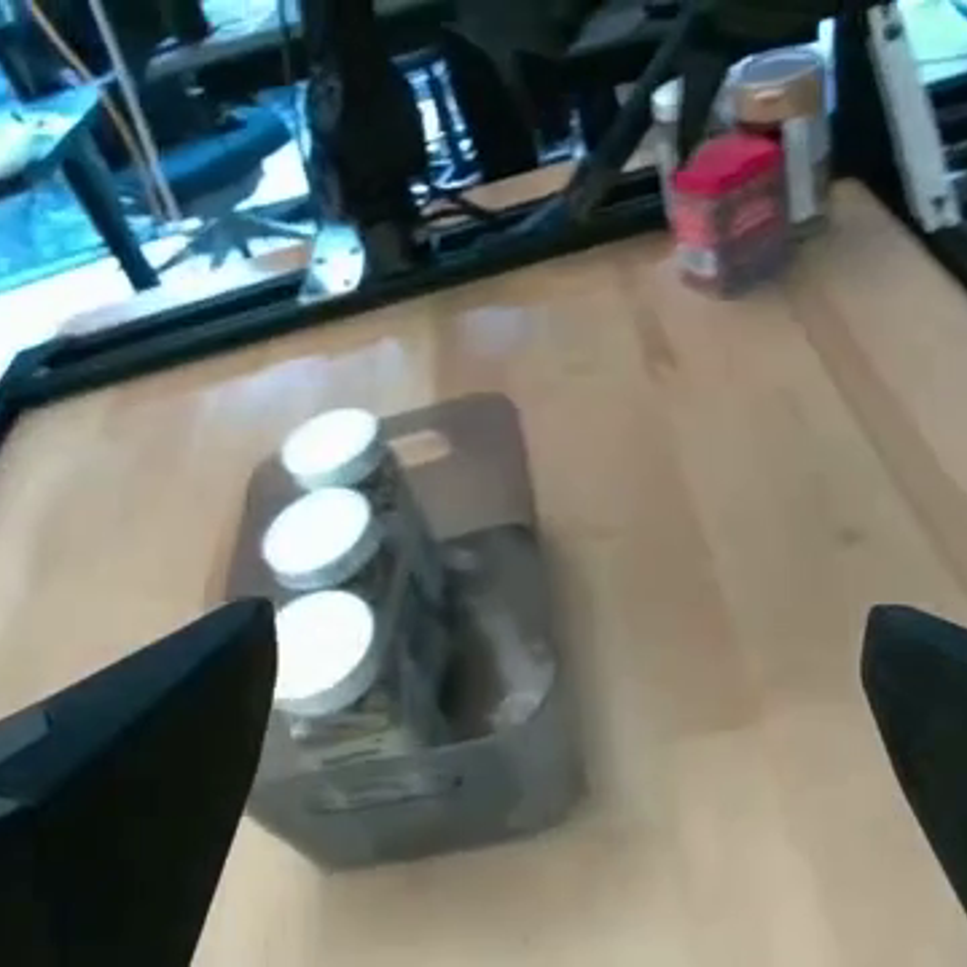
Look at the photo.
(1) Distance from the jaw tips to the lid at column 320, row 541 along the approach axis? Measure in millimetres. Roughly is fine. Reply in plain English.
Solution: Looks like 211 mm.
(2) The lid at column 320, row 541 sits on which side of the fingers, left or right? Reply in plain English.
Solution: Should be left.
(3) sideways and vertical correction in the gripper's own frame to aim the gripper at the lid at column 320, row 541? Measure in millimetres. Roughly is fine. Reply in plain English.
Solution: Shift 68 mm left and 76 mm down.
